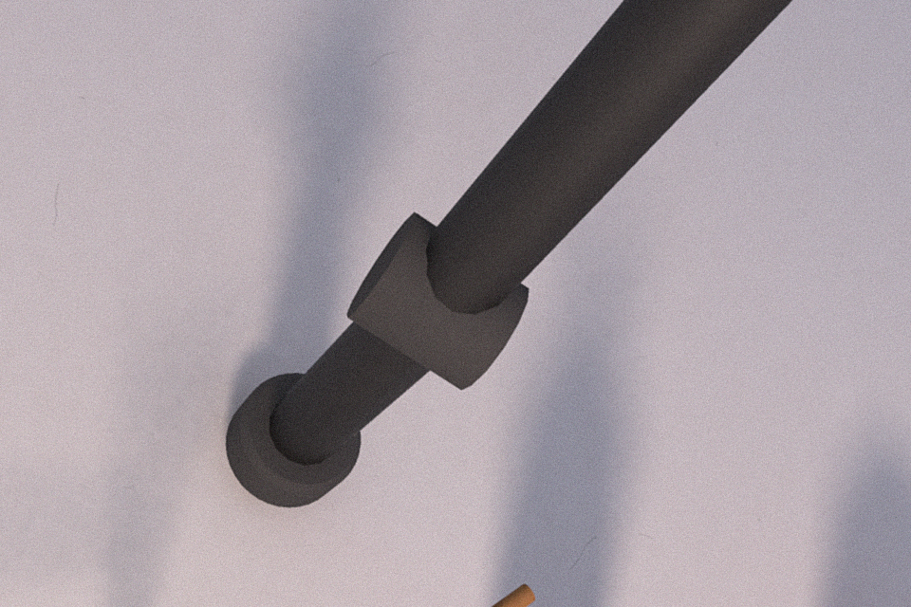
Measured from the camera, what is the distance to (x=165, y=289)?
24.12 inches

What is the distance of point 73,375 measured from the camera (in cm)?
56.5

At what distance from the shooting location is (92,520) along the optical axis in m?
0.537

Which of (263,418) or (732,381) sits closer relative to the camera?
(263,418)

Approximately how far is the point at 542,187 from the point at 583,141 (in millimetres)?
25

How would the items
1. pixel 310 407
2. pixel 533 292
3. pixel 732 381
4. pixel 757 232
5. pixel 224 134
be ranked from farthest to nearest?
1. pixel 757 232
2. pixel 732 381
3. pixel 533 292
4. pixel 224 134
5. pixel 310 407

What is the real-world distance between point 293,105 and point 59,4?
0.160 m

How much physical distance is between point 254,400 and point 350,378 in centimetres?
10.7

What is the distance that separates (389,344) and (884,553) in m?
0.526

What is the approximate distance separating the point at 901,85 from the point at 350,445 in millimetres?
821

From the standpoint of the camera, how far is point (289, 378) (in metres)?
0.586

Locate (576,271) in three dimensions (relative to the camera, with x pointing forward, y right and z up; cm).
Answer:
(77.5, 9.0, 2.4)

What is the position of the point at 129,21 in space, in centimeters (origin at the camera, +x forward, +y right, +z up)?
(68.5, -21.3, 18.5)

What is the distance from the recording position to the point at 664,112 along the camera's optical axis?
34.9 centimetres

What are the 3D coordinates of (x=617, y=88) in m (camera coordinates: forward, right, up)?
(0.346, 0.054, 0.071)

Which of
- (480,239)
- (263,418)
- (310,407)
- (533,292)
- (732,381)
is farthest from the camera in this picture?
(732,381)

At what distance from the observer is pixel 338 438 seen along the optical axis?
0.534 meters

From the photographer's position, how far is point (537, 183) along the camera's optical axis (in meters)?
0.376

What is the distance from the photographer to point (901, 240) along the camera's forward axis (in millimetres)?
993

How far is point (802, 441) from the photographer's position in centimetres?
80.9

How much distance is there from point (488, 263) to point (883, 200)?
2.396 feet

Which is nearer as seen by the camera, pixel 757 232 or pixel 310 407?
pixel 310 407

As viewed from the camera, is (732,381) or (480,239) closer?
(480,239)
